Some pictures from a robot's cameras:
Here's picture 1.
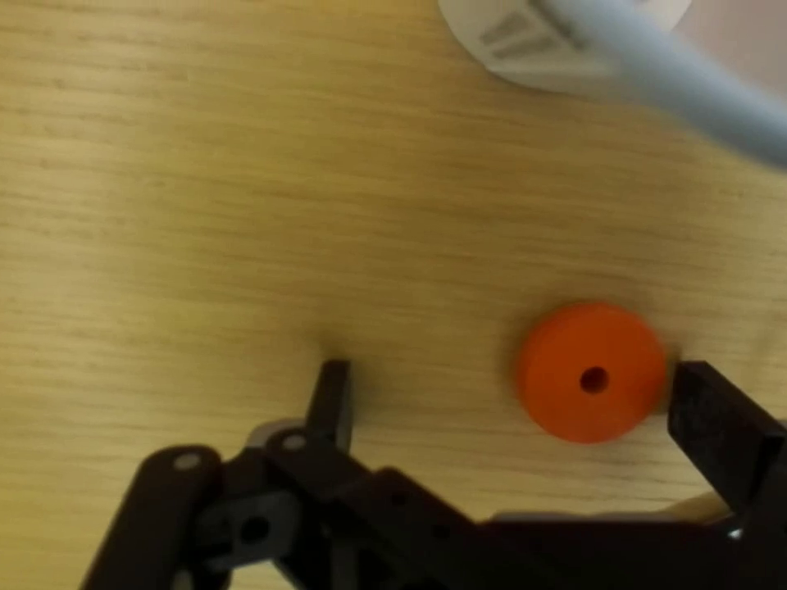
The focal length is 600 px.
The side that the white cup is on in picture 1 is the right.
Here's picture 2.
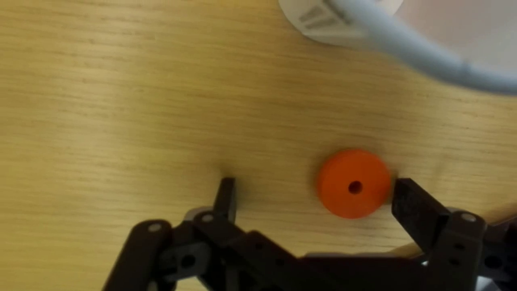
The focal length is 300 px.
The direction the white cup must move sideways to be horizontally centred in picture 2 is left.
